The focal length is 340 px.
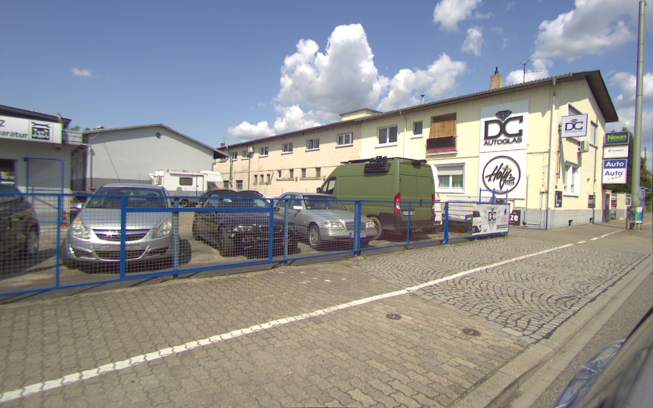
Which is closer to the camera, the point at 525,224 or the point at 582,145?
the point at 525,224

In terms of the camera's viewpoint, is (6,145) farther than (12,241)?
Yes

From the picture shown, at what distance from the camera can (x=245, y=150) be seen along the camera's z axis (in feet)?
137

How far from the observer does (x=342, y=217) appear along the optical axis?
8113mm

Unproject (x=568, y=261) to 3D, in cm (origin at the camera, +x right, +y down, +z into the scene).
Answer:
(590, 141, 809)

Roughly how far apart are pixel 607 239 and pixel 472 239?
6416 mm

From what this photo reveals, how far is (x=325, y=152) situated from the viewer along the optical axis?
98.2ft

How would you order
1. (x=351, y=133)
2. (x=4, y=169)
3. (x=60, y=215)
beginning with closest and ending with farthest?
(x=60, y=215), (x=4, y=169), (x=351, y=133)

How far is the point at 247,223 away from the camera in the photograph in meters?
5.82

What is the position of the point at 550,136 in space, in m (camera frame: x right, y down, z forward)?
(11.42, -3.06, 16.89)

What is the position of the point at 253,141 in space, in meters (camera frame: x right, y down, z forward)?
(-7.87, -6.45, 38.48)

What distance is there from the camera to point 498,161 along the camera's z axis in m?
18.7

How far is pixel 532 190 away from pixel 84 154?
3631cm

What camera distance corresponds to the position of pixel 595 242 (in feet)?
39.8

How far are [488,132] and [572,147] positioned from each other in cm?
417

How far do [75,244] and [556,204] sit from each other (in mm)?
19192

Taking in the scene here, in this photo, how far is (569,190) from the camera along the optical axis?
719 inches

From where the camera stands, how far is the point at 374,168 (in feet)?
35.5

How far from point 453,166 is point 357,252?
49.5ft

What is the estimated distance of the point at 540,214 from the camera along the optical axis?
56.3 ft

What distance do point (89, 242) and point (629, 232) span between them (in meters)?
21.8

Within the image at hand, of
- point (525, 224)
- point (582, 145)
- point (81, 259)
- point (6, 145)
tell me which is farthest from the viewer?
point (582, 145)

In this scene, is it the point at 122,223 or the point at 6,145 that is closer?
the point at 122,223
